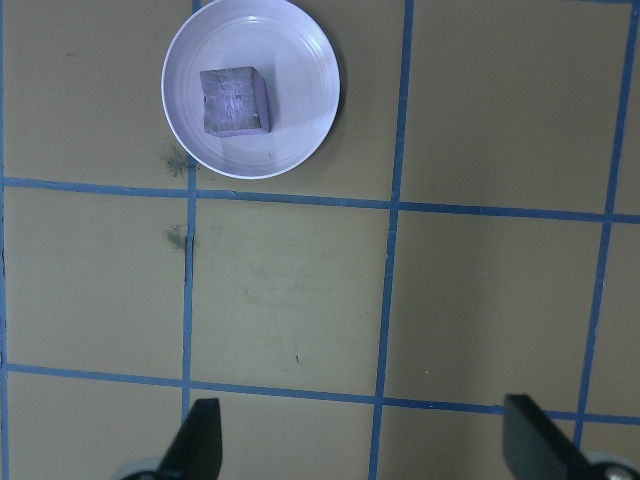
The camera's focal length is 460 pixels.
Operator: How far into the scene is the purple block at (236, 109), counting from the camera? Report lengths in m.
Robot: Roughly 0.478 m.
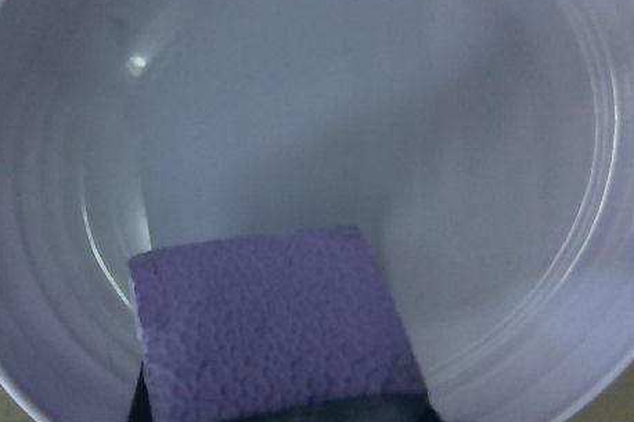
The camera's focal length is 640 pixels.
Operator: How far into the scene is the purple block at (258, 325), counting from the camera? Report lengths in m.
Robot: Roughly 0.133 m.
